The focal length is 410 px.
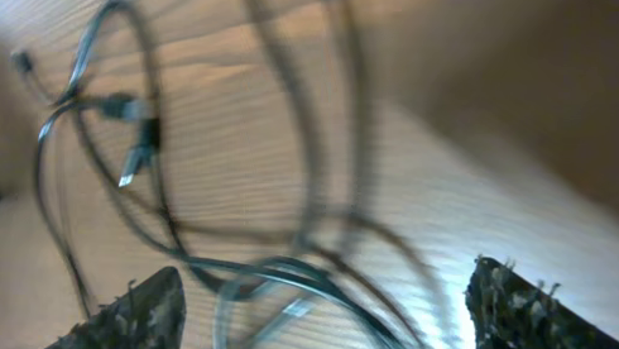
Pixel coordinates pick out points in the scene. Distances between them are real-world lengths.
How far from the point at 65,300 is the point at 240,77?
0.251m

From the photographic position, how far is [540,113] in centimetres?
13.1

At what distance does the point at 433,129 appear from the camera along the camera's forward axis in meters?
0.152

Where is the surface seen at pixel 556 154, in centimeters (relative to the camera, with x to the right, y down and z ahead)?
(7.9, -0.6, 12.9)

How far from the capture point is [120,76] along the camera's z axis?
0.273 m

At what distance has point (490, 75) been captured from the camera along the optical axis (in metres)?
0.139

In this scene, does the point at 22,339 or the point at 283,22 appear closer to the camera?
the point at 283,22

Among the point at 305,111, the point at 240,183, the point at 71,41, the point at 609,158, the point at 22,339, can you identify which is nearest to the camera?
the point at 609,158

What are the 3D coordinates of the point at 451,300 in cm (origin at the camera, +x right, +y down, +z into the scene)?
(5.2, 4.6, 15.1)

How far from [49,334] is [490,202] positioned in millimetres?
372

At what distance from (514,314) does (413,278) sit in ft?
0.278

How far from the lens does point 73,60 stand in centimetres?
31.2

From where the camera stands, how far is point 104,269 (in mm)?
295

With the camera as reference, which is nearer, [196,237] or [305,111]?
[305,111]

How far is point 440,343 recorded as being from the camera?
154mm

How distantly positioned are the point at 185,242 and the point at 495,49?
189mm

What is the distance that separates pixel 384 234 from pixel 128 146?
7.41 inches

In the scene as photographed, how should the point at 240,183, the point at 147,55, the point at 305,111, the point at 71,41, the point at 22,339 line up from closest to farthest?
the point at 305,111, the point at 240,183, the point at 147,55, the point at 71,41, the point at 22,339

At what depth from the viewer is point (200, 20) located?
8.86 inches

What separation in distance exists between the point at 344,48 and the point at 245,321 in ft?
0.471

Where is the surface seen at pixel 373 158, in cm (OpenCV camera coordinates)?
(2.6, -0.7, 16.7)

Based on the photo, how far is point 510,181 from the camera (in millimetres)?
137

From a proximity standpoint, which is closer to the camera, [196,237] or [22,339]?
[196,237]
